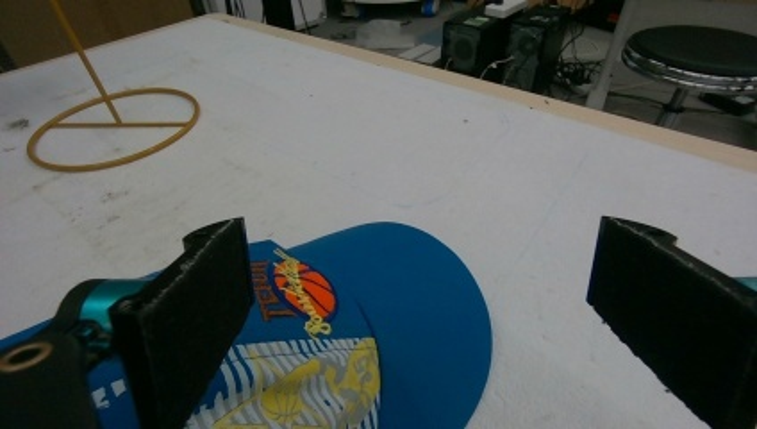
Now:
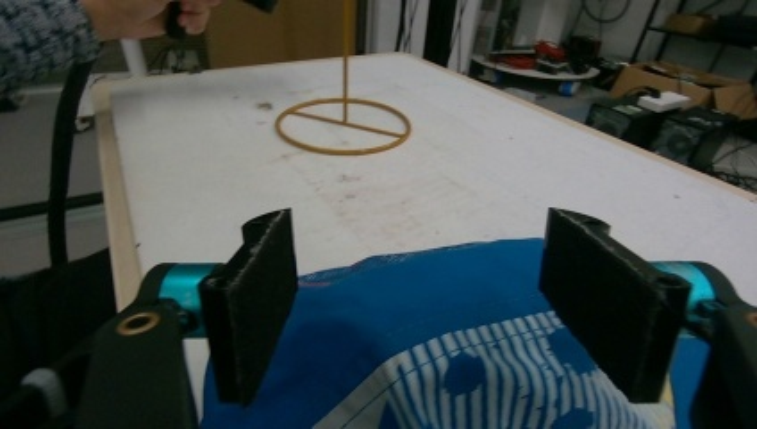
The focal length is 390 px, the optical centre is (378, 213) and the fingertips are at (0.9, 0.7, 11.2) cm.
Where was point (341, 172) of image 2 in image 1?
[107, 189]
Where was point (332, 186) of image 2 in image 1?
[93, 211]
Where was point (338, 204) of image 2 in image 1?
[96, 233]
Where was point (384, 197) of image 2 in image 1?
[155, 208]
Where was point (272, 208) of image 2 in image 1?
[9, 261]
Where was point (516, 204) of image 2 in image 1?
[303, 175]
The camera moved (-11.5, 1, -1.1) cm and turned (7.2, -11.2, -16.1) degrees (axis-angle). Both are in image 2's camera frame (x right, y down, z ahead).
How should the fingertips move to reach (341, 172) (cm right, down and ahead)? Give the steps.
In image 1: (107, 189)
Lens distortion: small
With the camera's turn undone = (107, 189) rotated by (-7.2, 11.2, 16.1) degrees = (217, 181)
Parallax in x = 217 - 341 = -124 px
Pixels from centre = 217 - 378 = -161 px
Depth = (focal length · move right - pixels from centre · move ahead) / parallax = (390 · (-11.5) - (-161) · (-1.1)) / (-124) = (-4485 - 177.1) / (-124) = -4662.1 / (-124) = 37.6 cm
Right of the camera = (x - centre x) · depth / focal length = (341 - 378) · 37.6 / 390 = -3.6 cm
Down from the camera = (y - centre y) · depth / focal length = (172 - 213) · 37.6 / 390 = -4.0 cm
Offset = (right, down, depth) - fingertips = (-3.6, -4.0, 37.6) - (0.9, 0.7, 11.2) = (-4.5, -4.7, 26.4) cm
Would the fingertips close on that exact spot? no
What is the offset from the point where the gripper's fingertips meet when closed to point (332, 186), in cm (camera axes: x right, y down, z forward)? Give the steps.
In image 1: (93, 211)
Lens distortion: small
With the camera's turn undone = (93, 211) rotated by (-7.2, 11.2, 16.1) degrees = (200, 197)
Parallax in x = 200 - 332 = -132 px
Pixels from centre = 200 - 378 = -178 px
Depth = (focal length · move right - pixels from centre · move ahead) / parallax = (390 · (-11.5) - (-178) · (-1.1)) / (-132) = (-4485 - 195.8) / (-132) = -4680.8 / (-132) = 35.5 cm
Right of the camera = (x - centre x) · depth / focal length = (332 - 378) · 35.5 / 390 = -4.2 cm
Down from the camera = (y - centre y) · depth / focal length = (186 - 213) · 35.5 / 390 = -2.5 cm
Offset = (right, down, depth) - fingertips = (-4.2, -2.5, 35.5) - (0.9, 0.7, 11.2) = (-5.1, -3.2, 24.3) cm
Would the fingertips close on that exact spot? no
